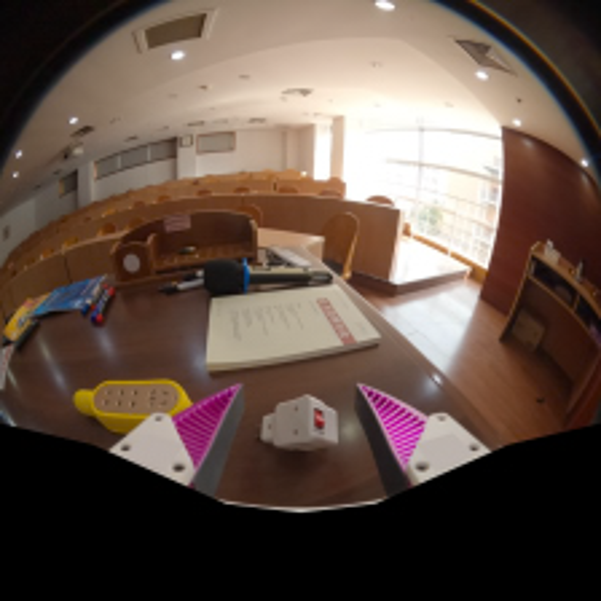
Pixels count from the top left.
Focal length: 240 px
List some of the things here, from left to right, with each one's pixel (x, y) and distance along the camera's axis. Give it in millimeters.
1. wooden desk organizer: [173, 242]; 582 mm
2. black microphone: [221, 277]; 445 mm
3. wooden chair: [256, 213]; 2393 mm
4. white paper booklet: [307, 323]; 376 mm
5. wooden chair: [342, 232]; 1931 mm

